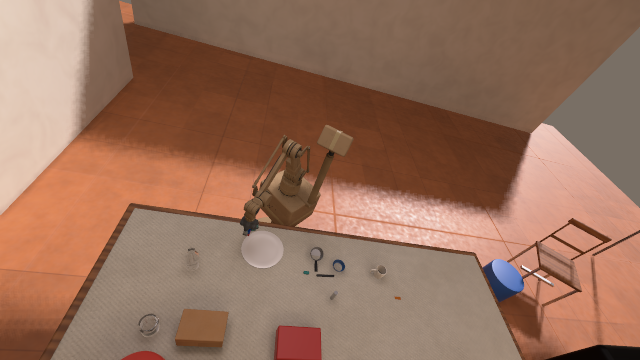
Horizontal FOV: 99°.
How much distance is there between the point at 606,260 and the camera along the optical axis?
426.5 centimetres

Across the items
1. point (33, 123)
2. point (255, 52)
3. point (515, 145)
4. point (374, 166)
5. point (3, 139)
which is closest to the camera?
point (3, 139)

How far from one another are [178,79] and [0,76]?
235.8 centimetres

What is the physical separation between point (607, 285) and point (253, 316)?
501.2 cm

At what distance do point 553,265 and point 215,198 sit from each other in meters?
3.790

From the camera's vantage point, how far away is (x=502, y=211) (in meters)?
4.357

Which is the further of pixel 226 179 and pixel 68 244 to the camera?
pixel 226 179

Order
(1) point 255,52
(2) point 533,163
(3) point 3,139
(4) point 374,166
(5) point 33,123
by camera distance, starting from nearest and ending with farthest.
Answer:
(3) point 3,139, (5) point 33,123, (4) point 374,166, (1) point 255,52, (2) point 533,163

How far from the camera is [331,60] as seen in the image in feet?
18.463

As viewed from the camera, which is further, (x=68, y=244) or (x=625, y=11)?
(x=625, y=11)

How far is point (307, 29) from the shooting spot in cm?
520.0

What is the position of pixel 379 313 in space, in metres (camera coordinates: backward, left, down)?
(-1.786, -0.384, 0.862)

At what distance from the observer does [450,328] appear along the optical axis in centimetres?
185.8

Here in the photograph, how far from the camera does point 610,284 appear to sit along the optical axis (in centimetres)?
390.0

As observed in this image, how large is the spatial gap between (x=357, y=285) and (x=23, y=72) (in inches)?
122.03

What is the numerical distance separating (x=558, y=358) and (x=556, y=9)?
229.21 inches

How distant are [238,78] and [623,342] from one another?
6.370 meters

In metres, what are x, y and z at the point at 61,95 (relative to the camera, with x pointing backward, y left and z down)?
(-2.678, 2.502, -0.818)

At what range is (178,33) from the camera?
5.184 meters

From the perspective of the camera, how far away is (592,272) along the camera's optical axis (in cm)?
396.7

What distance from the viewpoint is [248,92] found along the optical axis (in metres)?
4.583

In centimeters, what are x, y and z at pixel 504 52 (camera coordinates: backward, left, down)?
(-561.4, -374.4, -258.7)

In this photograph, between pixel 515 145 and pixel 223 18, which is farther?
pixel 515 145
